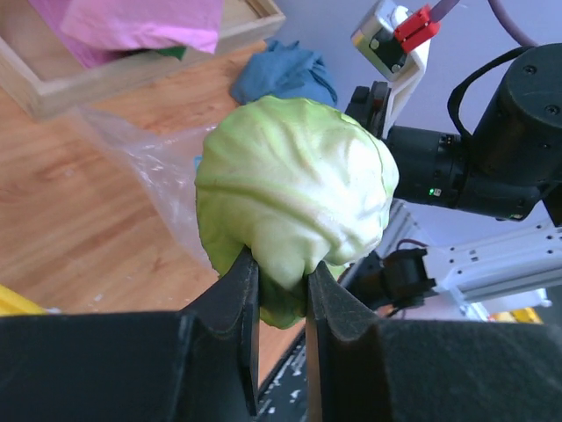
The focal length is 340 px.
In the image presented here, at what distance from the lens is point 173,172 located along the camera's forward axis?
0.47 metres

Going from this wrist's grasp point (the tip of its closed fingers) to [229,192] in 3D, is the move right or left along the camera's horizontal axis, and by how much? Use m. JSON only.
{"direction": "left", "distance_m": 0.019}

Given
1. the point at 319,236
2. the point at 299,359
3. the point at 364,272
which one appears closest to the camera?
the point at 319,236

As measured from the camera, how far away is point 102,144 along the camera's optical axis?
437mm

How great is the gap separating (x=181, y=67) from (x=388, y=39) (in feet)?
1.50

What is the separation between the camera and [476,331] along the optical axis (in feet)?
0.11

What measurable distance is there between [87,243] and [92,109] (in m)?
0.18

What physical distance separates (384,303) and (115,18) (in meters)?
0.52

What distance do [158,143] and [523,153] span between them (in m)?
0.43

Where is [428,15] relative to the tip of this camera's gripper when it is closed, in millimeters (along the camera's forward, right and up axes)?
(34, 77, 126)

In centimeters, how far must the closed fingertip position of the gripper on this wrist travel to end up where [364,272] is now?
52.2

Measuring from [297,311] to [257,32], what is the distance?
2.313ft

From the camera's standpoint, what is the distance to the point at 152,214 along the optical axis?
44.2cm

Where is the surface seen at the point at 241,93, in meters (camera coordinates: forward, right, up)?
(0.604, -0.080, 0.212)

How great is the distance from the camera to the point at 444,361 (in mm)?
32

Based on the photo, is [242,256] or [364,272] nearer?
[242,256]

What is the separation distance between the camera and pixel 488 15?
22.79 inches

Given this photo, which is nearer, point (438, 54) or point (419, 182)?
point (419, 182)

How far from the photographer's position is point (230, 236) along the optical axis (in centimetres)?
12.6

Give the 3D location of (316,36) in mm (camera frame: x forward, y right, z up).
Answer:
(752, 66, 391)

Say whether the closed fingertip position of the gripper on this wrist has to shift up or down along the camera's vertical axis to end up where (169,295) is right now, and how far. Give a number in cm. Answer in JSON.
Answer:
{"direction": "down", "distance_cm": 8.0}

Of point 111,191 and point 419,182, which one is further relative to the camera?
point 111,191

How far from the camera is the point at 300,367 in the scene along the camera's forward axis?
0.48 meters

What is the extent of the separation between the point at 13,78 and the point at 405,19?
1.333ft

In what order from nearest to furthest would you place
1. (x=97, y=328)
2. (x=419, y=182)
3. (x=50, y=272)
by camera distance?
(x=97, y=328)
(x=419, y=182)
(x=50, y=272)

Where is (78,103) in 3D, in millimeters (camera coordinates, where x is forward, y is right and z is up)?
(425, -260, 139)

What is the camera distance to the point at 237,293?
95 millimetres
